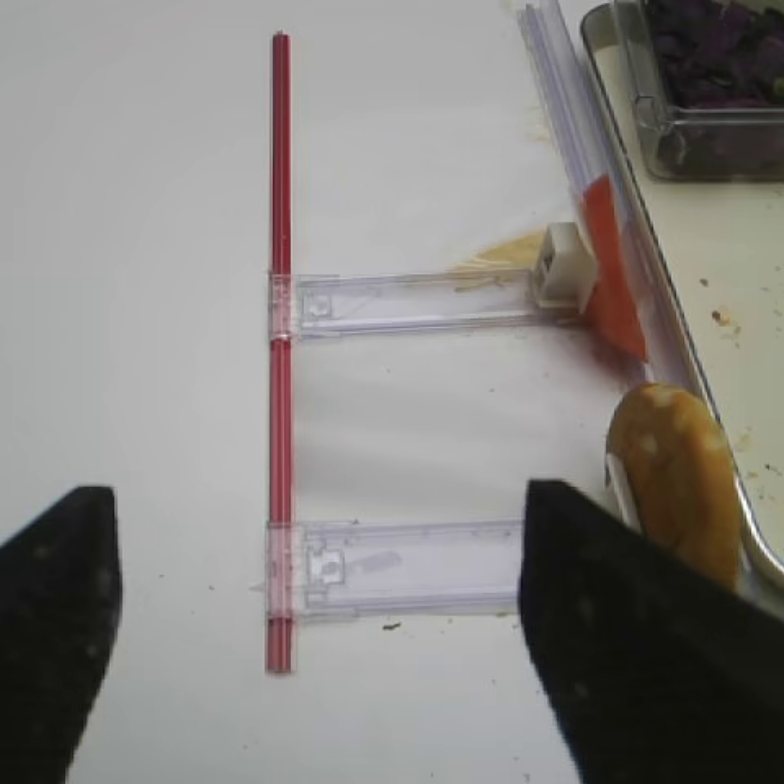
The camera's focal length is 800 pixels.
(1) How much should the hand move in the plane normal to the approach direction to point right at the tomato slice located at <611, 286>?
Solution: right by 131 millimetres, down by 30 millimetres
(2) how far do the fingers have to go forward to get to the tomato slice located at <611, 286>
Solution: 234 millimetres
